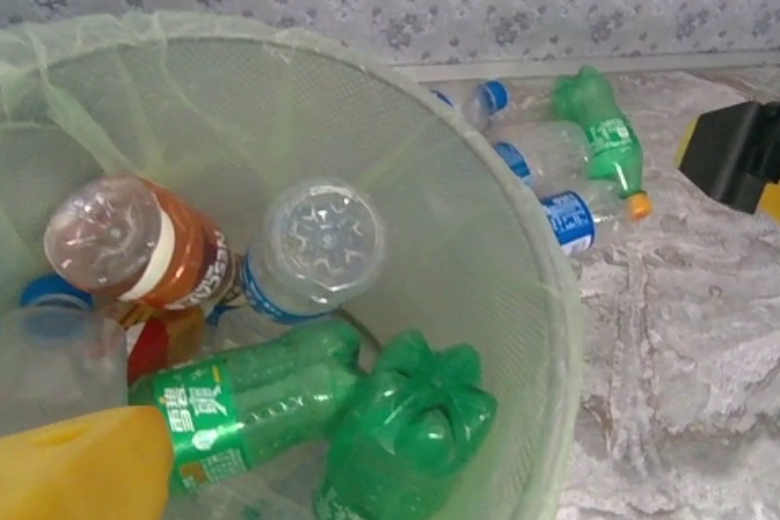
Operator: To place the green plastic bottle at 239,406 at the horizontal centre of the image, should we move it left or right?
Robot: right
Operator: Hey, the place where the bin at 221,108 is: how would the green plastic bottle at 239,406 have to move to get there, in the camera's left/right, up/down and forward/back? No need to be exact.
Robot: 1 cm left, 14 cm up, 1 cm forward
